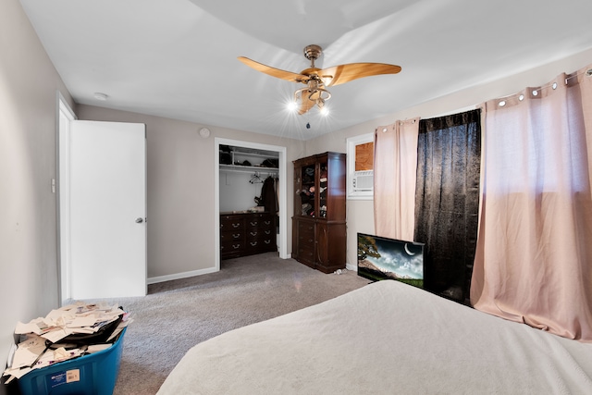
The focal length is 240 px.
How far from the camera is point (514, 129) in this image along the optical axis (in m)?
2.15

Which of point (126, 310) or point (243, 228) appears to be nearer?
point (126, 310)

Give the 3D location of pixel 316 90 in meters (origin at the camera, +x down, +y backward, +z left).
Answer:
(-0.77, -1.71, -0.15)

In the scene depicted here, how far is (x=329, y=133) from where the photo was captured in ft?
14.1

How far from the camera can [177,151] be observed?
356 cm

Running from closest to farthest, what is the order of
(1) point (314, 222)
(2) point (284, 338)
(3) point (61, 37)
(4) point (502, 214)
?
1. (2) point (284, 338)
2. (3) point (61, 37)
3. (4) point (502, 214)
4. (1) point (314, 222)

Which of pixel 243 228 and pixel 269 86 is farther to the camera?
pixel 243 228

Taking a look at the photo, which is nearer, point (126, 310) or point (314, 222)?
point (126, 310)

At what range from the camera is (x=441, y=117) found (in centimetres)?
266

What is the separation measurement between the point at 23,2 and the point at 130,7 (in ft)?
1.98

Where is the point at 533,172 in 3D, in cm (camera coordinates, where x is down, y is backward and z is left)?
(-21, -203, -202)

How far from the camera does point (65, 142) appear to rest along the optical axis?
2699 millimetres

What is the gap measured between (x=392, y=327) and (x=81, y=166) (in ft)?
11.3

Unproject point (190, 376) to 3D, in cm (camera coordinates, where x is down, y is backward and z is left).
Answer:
(68, -91, 40)

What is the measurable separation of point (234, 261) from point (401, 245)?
2978mm

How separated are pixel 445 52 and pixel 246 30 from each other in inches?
61.3

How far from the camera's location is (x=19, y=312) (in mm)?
1376

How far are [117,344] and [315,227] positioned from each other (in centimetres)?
294

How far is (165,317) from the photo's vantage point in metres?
2.42

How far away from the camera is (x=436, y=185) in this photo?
269cm

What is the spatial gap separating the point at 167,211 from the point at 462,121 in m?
3.91

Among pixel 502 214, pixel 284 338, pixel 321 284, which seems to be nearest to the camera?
pixel 284 338

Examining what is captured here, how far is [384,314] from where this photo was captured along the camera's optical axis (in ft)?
4.53
